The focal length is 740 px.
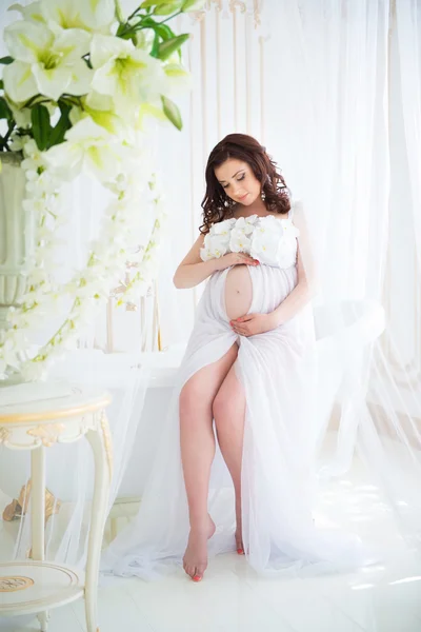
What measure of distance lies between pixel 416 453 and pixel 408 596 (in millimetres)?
447

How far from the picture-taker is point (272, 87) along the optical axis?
2.21 meters

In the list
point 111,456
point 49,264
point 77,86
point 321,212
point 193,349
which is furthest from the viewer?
point 193,349

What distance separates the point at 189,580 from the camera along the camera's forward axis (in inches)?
91.3

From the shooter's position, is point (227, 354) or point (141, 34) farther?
point (227, 354)

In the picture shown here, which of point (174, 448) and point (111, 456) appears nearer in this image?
point (111, 456)

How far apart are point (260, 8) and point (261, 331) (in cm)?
106

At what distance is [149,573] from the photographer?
2346mm

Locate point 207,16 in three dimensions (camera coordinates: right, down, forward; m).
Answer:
(-0.01, -1.53, 3.78)

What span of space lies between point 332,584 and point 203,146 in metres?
2.35

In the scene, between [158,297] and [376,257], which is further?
[158,297]

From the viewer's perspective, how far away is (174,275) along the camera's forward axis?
2932mm

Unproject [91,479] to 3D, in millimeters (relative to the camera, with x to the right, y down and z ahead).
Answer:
(-412, 565, 2547)

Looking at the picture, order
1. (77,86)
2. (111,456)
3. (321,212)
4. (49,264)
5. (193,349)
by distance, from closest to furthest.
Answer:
(77,86), (49,264), (111,456), (321,212), (193,349)

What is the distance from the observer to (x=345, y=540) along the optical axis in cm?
244

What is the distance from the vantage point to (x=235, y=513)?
2.74 m

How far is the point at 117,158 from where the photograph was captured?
51.8 inches

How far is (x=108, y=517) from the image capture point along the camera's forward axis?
9.51 feet

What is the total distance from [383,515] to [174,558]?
910 millimetres

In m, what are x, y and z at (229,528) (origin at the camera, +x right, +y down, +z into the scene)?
(0.07, 0.77, 2.70)

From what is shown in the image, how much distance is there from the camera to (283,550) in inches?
94.8

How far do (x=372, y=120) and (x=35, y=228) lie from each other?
3.50ft

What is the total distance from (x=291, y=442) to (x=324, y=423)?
1.24 ft
